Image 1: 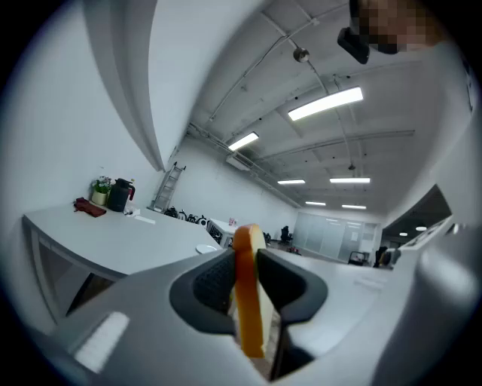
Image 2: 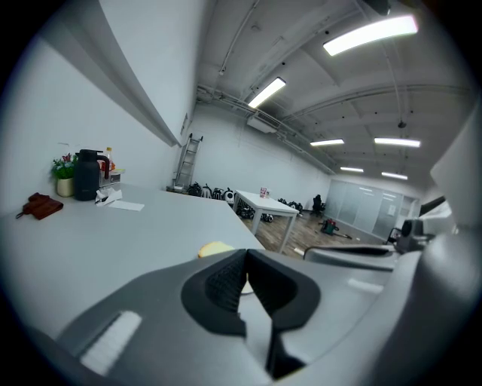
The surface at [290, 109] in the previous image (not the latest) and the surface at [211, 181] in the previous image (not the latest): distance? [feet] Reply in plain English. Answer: It's about 10.8 feet.
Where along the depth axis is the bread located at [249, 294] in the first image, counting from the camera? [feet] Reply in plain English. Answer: Roughly 0.3 feet from the viewpoint.
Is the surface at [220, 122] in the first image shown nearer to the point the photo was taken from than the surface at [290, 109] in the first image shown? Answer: no
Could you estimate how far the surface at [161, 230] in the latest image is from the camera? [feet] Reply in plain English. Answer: Approximately 1.1 feet.
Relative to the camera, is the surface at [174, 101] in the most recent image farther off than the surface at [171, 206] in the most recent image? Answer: yes
